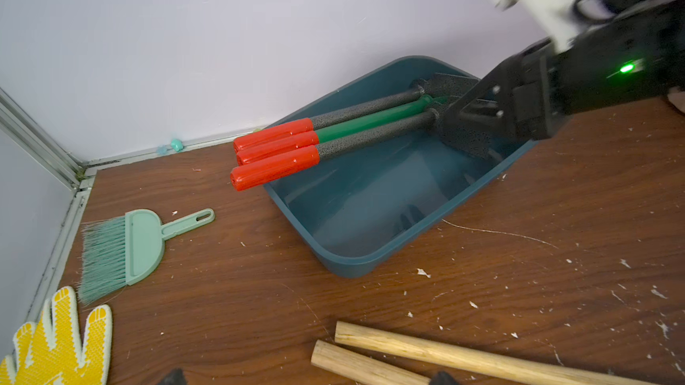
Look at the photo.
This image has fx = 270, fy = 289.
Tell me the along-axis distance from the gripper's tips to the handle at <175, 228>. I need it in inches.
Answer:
11.3 inches.
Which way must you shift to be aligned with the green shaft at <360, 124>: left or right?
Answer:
Right.
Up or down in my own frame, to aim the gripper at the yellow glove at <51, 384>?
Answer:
Down.
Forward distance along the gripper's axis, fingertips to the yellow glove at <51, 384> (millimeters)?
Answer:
126 millimeters.
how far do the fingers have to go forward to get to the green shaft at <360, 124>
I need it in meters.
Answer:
0.342 meters.
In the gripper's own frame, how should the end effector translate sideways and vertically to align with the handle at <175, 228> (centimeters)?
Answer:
18.9 centimeters to the left / 9.4 centimeters down.
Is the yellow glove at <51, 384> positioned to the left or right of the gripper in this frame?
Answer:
Left.
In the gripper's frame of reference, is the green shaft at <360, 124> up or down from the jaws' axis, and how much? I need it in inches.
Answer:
1.4 inches up.
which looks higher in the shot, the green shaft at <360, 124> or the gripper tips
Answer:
The green shaft at <360, 124>.
